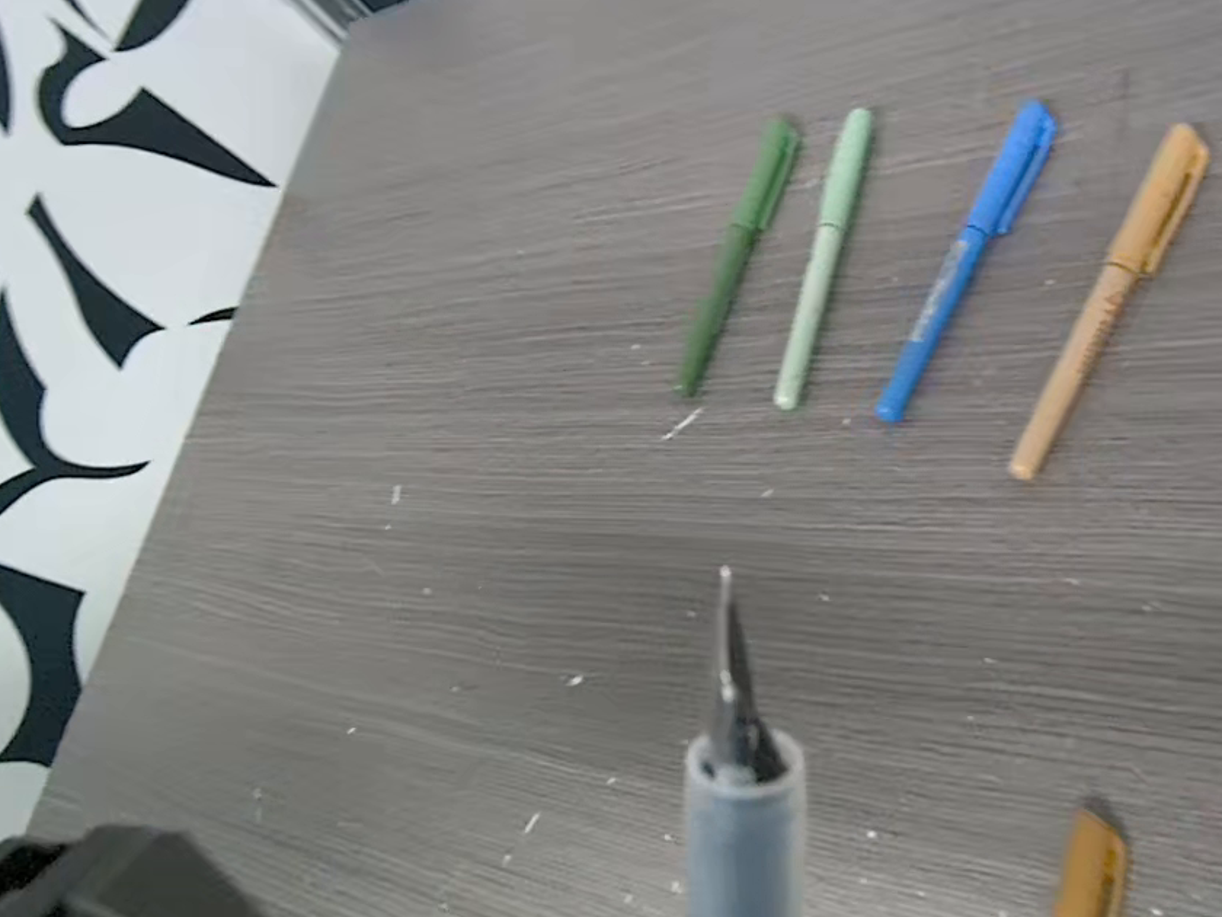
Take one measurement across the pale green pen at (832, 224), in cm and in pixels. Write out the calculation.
Actual span ~ 13.8 cm
Opposite edges: (789, 409), (860, 107)
Span in the image = sqrt((860 - 789)**2 + (409 - 107)**2) = 310 px
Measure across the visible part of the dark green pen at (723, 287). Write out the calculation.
Actual span ~ 13.6 cm
Opposite edges: (681, 394), (790, 121)
Span in the image = sqrt((790 - 681)**2 + (394 - 121)**2) = 294 px
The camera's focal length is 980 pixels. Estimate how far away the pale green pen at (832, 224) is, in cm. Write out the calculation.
Distance = focal length * actual span / span in the image = 980 * 13.8 / 310 = 43.6 cm
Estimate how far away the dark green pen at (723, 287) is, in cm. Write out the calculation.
Distance = focal length * actual span / span in the image = 980 * 13.6 / 294 = 45.3 cm
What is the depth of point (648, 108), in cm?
54.9
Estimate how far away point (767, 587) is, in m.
0.394
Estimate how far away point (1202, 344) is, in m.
0.339
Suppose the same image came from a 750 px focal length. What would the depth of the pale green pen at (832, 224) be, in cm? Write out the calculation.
Distance = focal length * actual span / span in the image = 750 * 13.8 / 310 = 33.4 cm
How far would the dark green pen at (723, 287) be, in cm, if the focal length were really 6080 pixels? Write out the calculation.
Distance = focal length * actual span / span in the image = 6080 * 13.6 / 294 = 281.3 cm
